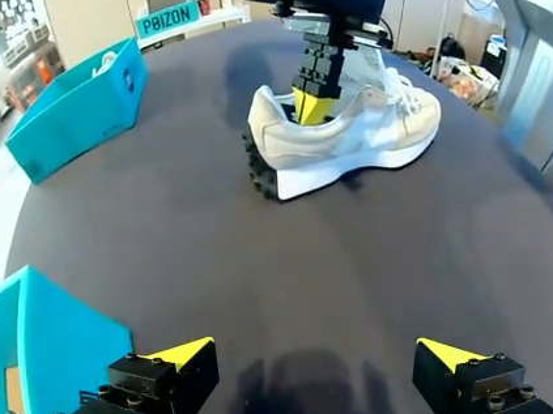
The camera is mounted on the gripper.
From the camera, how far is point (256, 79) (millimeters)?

548 mm

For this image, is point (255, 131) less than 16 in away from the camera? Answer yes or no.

yes

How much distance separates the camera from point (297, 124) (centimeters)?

27.1 cm

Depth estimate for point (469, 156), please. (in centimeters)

34.2 cm

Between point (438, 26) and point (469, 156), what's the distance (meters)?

2.767 m

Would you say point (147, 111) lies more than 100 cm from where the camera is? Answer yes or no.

no

